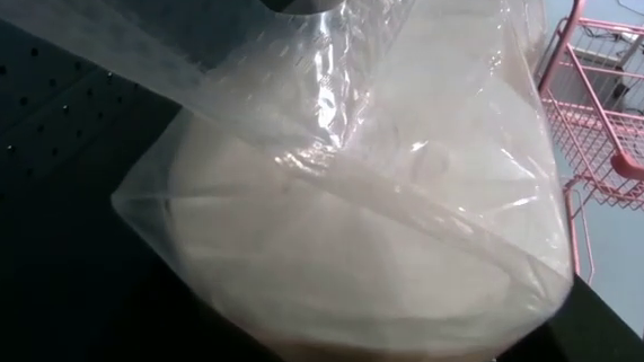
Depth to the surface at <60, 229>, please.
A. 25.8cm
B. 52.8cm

A. 25.8cm

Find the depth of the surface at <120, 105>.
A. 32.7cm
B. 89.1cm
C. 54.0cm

A. 32.7cm

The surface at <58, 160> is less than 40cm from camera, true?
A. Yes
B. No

A. Yes

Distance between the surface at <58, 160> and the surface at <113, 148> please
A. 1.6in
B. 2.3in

A. 1.6in

